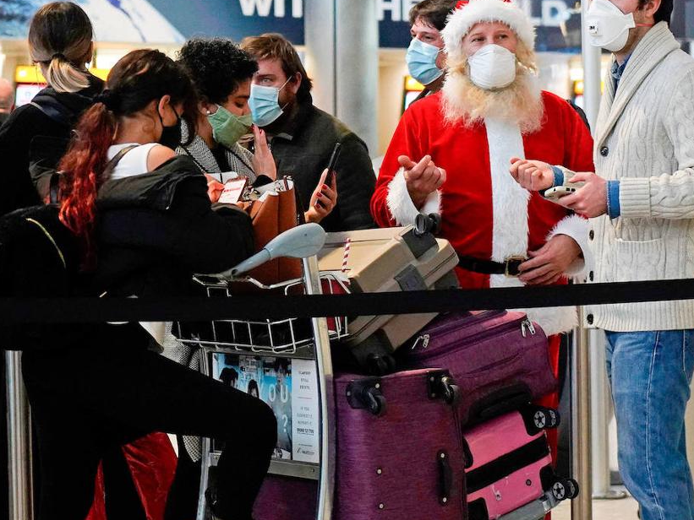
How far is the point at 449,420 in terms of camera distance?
2.90m

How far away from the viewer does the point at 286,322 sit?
9.22 ft

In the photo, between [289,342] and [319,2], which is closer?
[289,342]

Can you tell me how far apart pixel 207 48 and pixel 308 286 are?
1.03 metres

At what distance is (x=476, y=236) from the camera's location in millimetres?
3443

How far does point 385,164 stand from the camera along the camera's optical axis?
3586 millimetres

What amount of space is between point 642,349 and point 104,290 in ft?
4.02

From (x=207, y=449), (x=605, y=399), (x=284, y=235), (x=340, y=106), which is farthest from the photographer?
(x=340, y=106)

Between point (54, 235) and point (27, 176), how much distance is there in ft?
2.19

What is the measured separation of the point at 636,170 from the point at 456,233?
558 mm

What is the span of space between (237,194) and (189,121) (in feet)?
1.51

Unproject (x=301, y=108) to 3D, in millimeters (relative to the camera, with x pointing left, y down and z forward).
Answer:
(141, -468, 4056)

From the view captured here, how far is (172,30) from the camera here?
9.90 m

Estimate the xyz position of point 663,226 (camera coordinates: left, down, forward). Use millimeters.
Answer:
(-725, -77, 3060)

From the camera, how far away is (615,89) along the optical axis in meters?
3.22

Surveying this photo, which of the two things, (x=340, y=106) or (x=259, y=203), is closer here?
(x=259, y=203)

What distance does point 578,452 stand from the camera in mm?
3990

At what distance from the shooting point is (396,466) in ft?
9.26

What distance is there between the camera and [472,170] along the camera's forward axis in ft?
11.3

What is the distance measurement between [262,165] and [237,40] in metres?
6.51

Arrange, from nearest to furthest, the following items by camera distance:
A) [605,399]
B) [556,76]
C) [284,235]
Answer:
1. [284,235]
2. [605,399]
3. [556,76]

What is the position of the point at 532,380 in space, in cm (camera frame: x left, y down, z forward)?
(-44, 29, 316)
